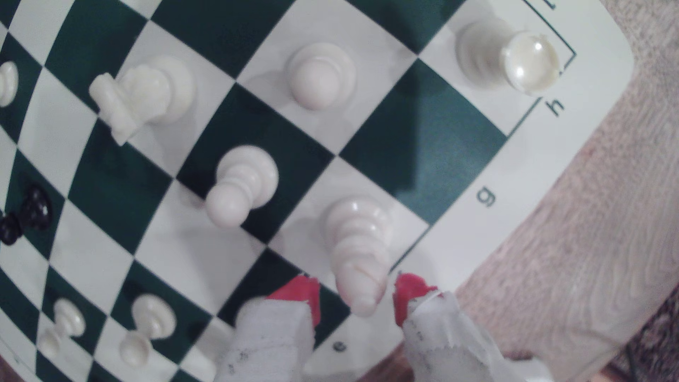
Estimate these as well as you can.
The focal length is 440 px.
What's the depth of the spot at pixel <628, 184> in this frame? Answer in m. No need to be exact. 0.13 m.
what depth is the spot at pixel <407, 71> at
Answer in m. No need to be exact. 0.12 m.
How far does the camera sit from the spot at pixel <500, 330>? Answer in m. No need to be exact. 0.15 m.
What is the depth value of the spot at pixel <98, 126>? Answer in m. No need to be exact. 0.12 m.
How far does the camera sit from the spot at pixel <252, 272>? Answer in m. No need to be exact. 0.14 m.
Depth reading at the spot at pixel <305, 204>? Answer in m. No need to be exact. 0.13 m.
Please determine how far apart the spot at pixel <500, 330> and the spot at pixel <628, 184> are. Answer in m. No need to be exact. 0.08 m.
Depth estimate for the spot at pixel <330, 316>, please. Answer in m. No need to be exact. 0.15 m.
